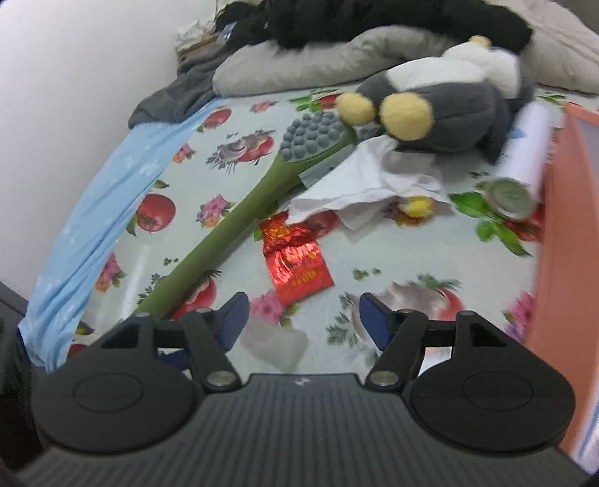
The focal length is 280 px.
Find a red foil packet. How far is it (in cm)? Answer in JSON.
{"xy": [296, 264], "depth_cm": 28.0}
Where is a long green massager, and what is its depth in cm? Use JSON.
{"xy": [319, 141], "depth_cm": 32.8}
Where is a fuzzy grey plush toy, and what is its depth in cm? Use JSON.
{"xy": [458, 100], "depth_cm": 22.6}
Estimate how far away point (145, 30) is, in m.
1.110
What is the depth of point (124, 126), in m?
1.197
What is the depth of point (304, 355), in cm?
22.7
